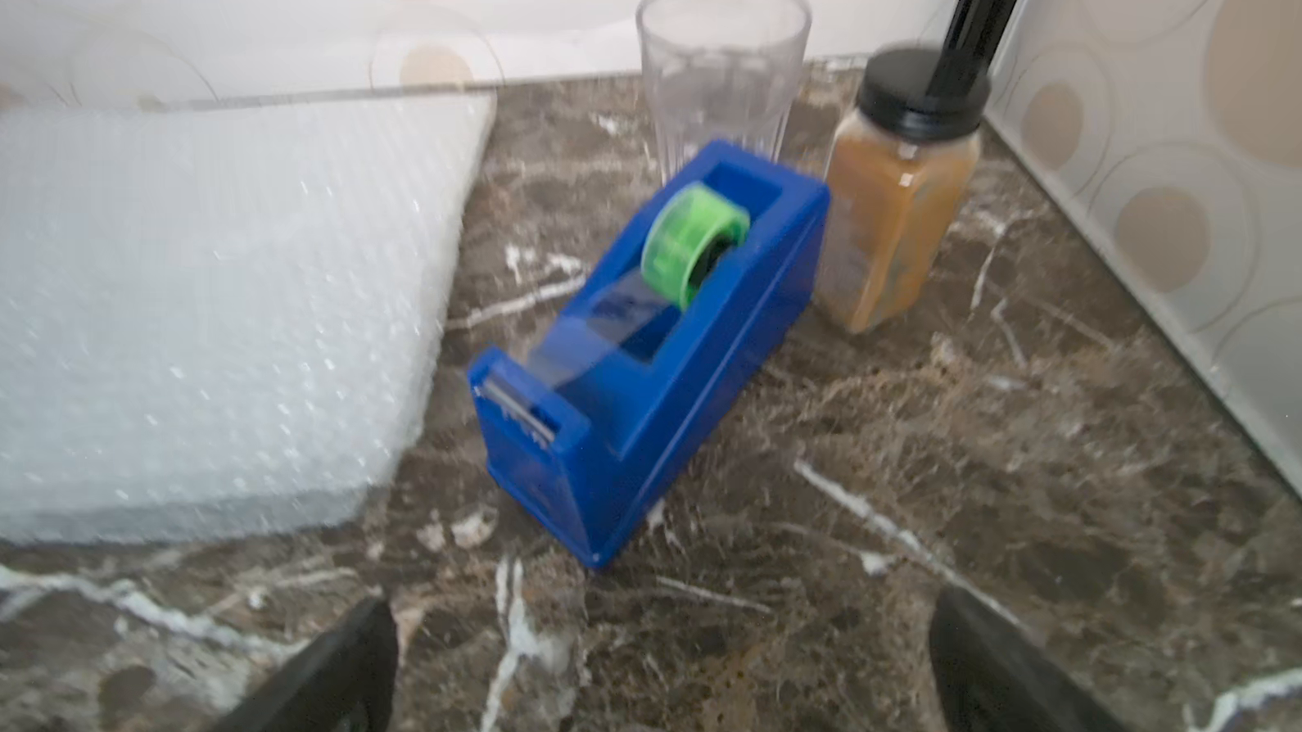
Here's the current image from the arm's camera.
The bottle at column 907, row 142 has a width of 5.1 cm.
The estimated distance from the blue tape dispenser at column 711, row 323 to the bottle at column 907, row 142 is 9.2 cm.
The camera is separated from the blue tape dispenser at column 711, row 323 by 18.2 cm.
